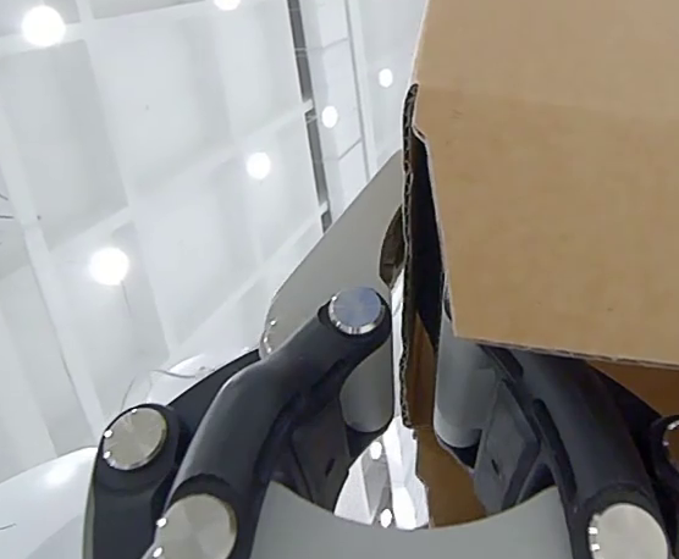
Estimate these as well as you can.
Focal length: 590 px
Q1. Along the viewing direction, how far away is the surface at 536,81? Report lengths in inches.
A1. Its depth is about 3.5 inches.

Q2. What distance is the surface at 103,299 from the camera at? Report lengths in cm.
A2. Roughly 414.4 centimeters.

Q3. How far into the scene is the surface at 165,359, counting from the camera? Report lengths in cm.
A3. Roughly 455.0 centimeters from the viewpoint.

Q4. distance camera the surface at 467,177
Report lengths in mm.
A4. 80 millimeters or so.

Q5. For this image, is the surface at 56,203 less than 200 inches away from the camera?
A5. yes

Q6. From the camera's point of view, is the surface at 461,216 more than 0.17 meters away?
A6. no

